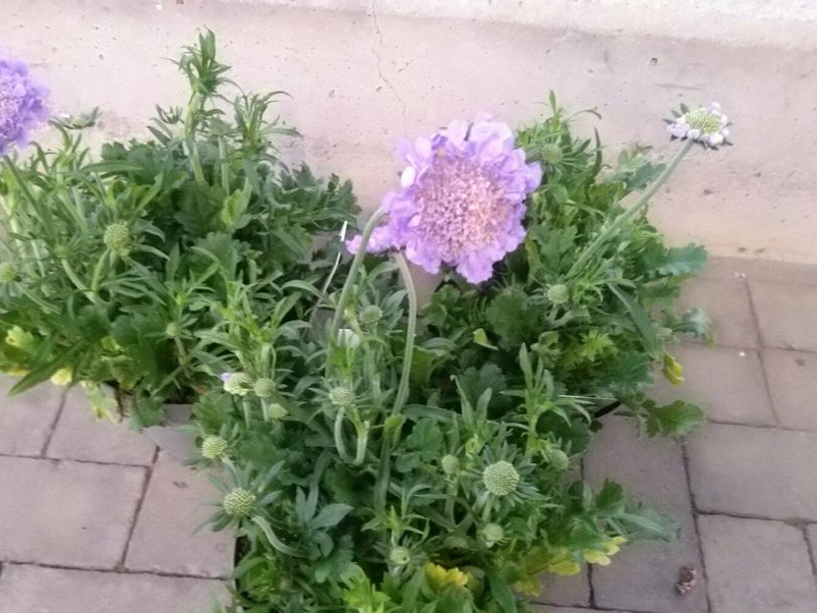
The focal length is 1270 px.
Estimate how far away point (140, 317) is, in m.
0.813
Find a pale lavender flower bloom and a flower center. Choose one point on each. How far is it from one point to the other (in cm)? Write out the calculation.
Pale lavender flower bloom: at (458, 199), depth ≈ 62.3 cm
Flower center: at (460, 206), depth ≈ 62.4 cm
Gap across the image ≈ 0.4 cm
Depth gap = 62.4 - 62.3 = 0.1 cm
Distance = sqrt(gap across the image^2 + depth gap^2) = sqrt(0.4^2 + 0.1^2) = 0.4 cm
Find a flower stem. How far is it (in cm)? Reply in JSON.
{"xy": [631, 210], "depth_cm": 76.8}
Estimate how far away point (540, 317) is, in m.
0.873
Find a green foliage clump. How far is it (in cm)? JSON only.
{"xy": [147, 247], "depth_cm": 82.6}
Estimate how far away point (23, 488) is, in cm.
95.3
